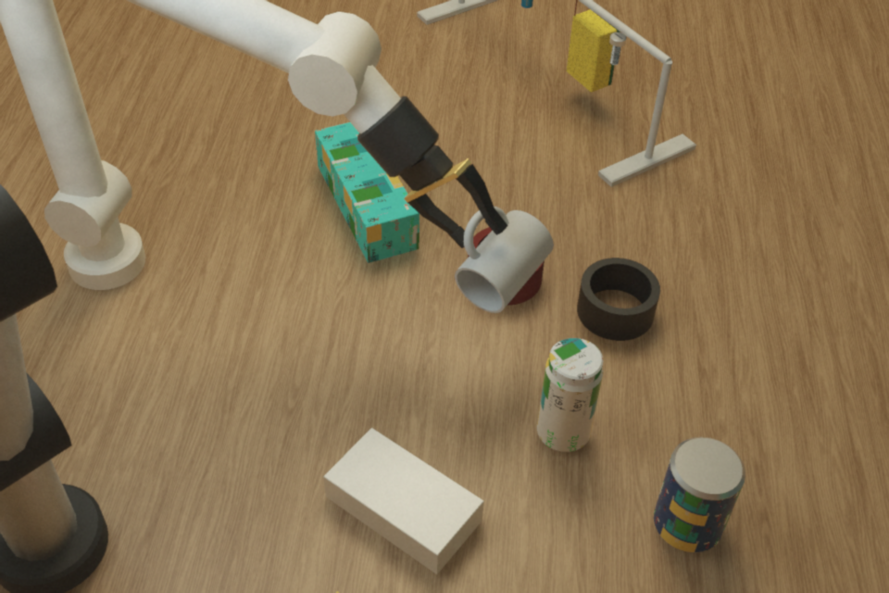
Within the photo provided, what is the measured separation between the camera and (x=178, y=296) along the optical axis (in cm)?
132.7

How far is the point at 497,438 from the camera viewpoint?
1.188 metres

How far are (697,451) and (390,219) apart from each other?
50.1 centimetres

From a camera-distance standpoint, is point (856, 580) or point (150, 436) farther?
point (150, 436)

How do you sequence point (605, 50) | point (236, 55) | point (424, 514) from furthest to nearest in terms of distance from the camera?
point (236, 55), point (605, 50), point (424, 514)

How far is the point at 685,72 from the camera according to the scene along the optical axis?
1.682 m

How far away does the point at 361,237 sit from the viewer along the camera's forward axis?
136.7 cm

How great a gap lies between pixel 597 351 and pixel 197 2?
21.13 inches

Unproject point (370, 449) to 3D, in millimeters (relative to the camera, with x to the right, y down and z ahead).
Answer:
(-79, 165, 1126)

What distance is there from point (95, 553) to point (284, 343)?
33.9cm

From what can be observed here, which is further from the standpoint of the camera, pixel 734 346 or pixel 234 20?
pixel 734 346

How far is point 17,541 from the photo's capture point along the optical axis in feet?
3.309

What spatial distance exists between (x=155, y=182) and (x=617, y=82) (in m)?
0.727

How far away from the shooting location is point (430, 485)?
1097 millimetres

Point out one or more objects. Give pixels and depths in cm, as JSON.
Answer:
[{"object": "box", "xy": [404, 499], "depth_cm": 108.4}]

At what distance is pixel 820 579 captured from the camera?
107.6 centimetres

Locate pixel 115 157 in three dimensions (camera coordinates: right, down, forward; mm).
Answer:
(-474, -199, 1510)

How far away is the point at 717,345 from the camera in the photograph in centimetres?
129.0
